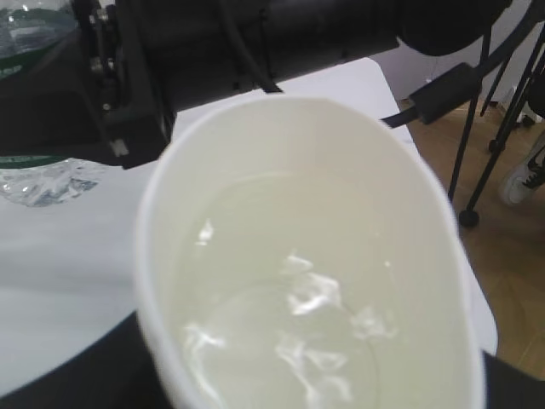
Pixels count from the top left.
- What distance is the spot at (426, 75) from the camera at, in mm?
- 1856 millimetres.
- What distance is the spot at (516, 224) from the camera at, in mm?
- 1397 millimetres.
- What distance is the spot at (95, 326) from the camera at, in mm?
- 217 millimetres.
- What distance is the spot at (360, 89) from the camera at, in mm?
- 454 millimetres.
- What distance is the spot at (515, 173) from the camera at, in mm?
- 1446 millimetres.
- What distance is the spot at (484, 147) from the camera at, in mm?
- 1699 millimetres.
